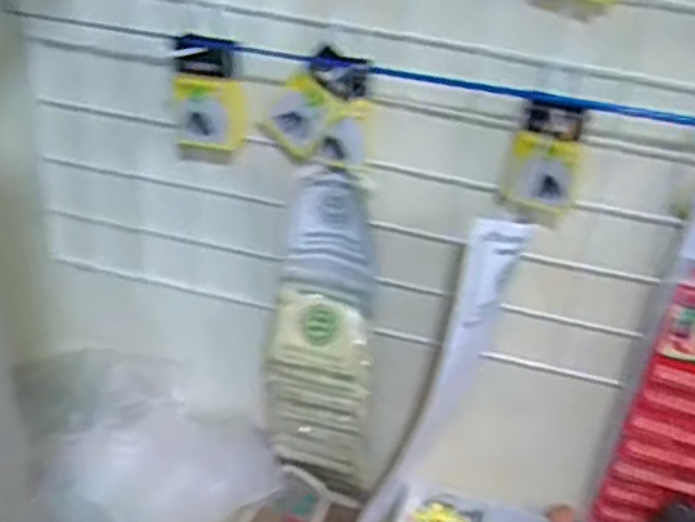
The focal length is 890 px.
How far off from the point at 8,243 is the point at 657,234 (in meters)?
0.61

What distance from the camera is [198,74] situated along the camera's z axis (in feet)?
2.37

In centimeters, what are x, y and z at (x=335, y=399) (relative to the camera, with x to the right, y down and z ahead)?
(-1.1, 12.8, 83.7)

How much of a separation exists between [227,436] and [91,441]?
13.0 cm

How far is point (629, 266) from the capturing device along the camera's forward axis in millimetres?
760

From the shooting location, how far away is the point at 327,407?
84.4cm

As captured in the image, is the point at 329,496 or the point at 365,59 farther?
the point at 329,496

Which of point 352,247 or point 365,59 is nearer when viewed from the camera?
point 365,59

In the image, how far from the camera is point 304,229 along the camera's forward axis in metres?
0.80

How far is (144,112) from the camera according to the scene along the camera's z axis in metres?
0.81

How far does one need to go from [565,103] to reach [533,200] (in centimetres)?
9.6

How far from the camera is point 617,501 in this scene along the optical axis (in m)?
0.86

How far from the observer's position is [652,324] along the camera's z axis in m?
0.75

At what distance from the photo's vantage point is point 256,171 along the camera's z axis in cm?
80.0

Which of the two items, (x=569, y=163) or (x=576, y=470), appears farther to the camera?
(x=576, y=470)

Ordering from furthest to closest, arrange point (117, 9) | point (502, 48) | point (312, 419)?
point (312, 419)
point (117, 9)
point (502, 48)

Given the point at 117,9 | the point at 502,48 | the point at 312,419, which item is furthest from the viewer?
the point at 312,419

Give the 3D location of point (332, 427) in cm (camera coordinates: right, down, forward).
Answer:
(-1.4, 15.9, 86.7)

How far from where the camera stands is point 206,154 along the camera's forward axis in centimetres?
80.9

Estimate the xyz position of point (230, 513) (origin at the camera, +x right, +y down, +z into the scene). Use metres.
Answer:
(-0.109, 0.237, 0.861)

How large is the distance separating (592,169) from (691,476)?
12.31 inches

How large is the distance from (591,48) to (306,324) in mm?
351
